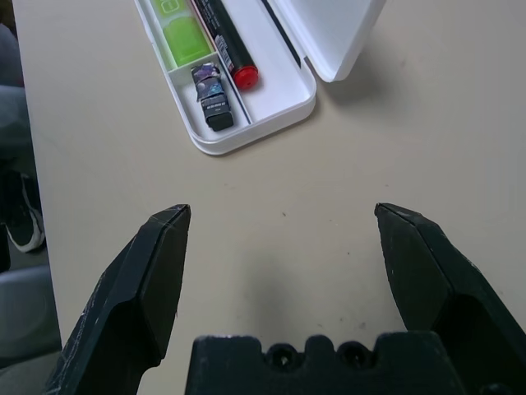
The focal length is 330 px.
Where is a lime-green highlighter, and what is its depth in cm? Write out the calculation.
Position in the image: (186, 41)
Opposite edges: (164, 34), (196, 19)
Apparent size = sqrt((196 - 164)^2 + (34 - 19)^2) = 35 px
True size: about 2.5 cm
Depth = focal length * true size / apparent size = 330 * 2.5 / 35 = 23.6 cm
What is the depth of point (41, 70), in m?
0.240
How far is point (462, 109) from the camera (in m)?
0.198
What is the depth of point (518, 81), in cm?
19.9
